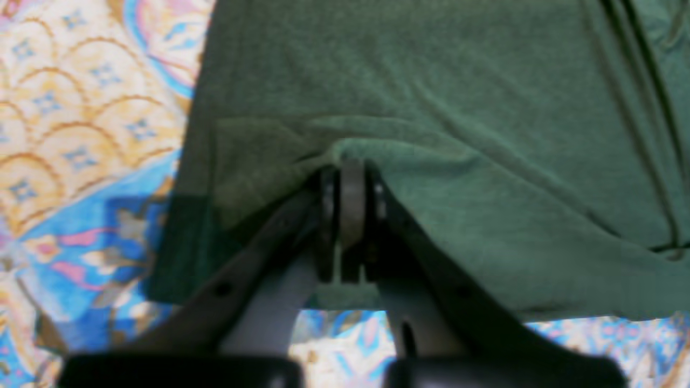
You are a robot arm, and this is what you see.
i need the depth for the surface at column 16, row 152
12.6 cm.

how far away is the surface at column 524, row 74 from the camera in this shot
22.0 cm.

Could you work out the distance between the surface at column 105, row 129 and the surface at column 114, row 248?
5.7 cm.

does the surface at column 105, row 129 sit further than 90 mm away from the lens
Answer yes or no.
Yes.

